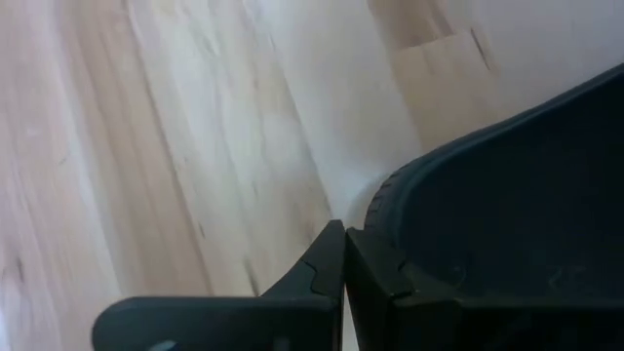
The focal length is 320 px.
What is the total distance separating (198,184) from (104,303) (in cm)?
5.7

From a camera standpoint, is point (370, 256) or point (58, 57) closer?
point (370, 256)

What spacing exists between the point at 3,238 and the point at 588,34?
257mm

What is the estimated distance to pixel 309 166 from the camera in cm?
12.8

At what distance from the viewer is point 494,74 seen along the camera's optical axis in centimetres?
13.4

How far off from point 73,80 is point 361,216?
0.430ft

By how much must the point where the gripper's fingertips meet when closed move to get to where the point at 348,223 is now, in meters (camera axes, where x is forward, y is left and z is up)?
(0.017, -0.003, 0.000)

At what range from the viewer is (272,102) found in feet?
0.429

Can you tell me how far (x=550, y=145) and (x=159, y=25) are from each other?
0.170 meters

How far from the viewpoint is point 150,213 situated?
0.409 ft

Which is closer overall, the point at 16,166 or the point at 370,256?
the point at 370,256

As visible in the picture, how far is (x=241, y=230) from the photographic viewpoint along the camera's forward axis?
12.5 cm

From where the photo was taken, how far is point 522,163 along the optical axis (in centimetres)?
12.6

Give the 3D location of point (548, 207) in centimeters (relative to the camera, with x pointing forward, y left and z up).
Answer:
(12.5, -9.4, -1.2)

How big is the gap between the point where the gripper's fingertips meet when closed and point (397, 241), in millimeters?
25

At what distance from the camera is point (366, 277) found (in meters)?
0.075

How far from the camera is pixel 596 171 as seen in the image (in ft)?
0.416

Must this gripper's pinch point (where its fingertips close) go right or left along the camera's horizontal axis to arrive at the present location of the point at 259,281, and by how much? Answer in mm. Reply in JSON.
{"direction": "left", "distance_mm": 31}

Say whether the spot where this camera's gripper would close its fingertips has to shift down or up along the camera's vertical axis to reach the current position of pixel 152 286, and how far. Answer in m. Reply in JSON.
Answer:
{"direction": "down", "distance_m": 0.024}

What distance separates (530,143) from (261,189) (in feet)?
0.362

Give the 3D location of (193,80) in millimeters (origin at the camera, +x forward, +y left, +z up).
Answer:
(131, 50, 40)

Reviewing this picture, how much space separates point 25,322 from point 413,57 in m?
0.186

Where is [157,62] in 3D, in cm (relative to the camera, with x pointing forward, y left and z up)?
(13.2, 6.5, 4.7)

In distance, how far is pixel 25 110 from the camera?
0.128m
